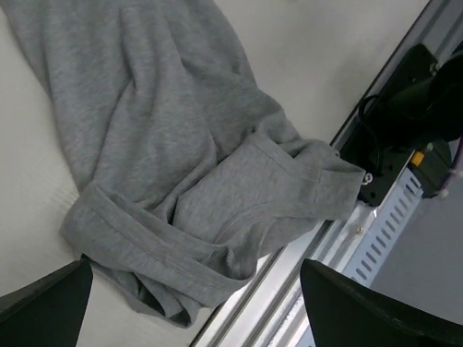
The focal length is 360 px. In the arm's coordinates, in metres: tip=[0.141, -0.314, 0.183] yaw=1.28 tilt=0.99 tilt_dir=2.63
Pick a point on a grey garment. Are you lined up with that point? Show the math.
Grey garment: at (197, 178)
Where the gripper would land if it went straight down: (142, 260)
Offset right in the image ≈ 0.047 m
Offset up in the image ≈ 0.066 m
Image right, in the arm's axes = (cos(yaw), sin(yaw)) = (cos(1.28), sin(1.28)) = (0.287, 0.958)
Image up, in the arm's axes = (-sin(yaw), cos(yaw)) = (-0.958, 0.287)
Move = offset right × image right + offset up × image up = 0.047 × (0.287, 0.958) + 0.066 × (-0.958, 0.287) = (-0.050, 0.064) m
Target = tip + move = (0.141, -0.314) + (-0.050, 0.064) = (0.091, -0.250) m
Length of the move = √((-0.050)² + 0.064²) = 0.081 m
Lined up (within 0.02 m)? 0.081 ≥ 0.02, so no
